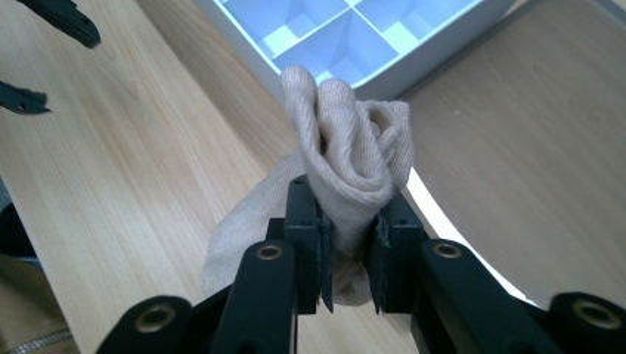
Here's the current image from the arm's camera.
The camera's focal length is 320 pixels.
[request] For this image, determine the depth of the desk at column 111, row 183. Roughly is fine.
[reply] About 26 centimeters.
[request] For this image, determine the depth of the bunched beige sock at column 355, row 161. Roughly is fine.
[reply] About 8 centimeters.
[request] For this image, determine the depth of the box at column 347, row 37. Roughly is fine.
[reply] About 25 centimeters.
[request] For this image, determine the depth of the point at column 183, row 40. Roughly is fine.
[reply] About 29 centimeters.
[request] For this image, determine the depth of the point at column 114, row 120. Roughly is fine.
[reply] About 27 centimeters.
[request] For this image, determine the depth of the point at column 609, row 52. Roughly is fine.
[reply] About 27 centimeters.
